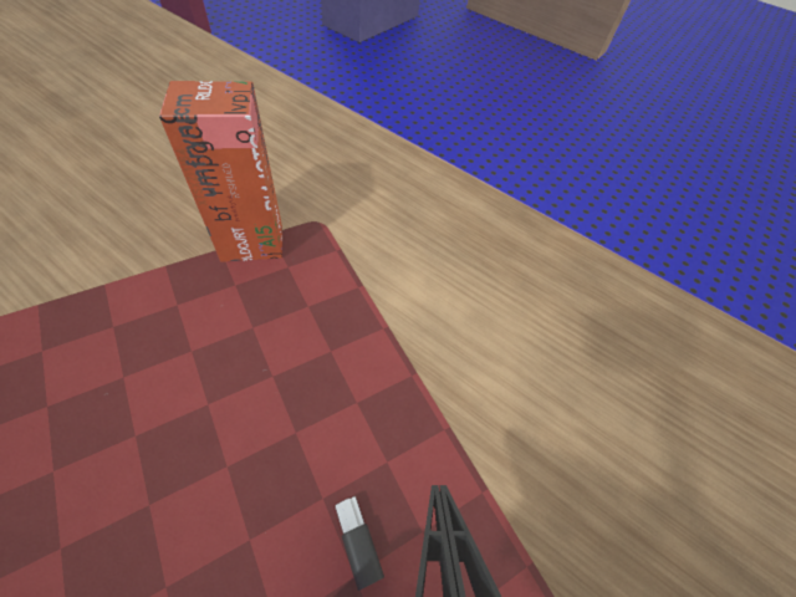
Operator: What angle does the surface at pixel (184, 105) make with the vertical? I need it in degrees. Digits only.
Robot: 90
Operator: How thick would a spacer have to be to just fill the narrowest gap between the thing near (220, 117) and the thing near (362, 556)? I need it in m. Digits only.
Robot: 0.194
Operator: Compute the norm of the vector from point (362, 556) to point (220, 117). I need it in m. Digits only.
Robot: 0.252
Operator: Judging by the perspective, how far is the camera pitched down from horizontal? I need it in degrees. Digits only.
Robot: 55
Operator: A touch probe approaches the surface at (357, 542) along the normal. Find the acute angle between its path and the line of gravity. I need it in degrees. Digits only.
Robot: 1
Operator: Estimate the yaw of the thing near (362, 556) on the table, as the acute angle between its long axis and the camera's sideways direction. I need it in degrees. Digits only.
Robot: 67
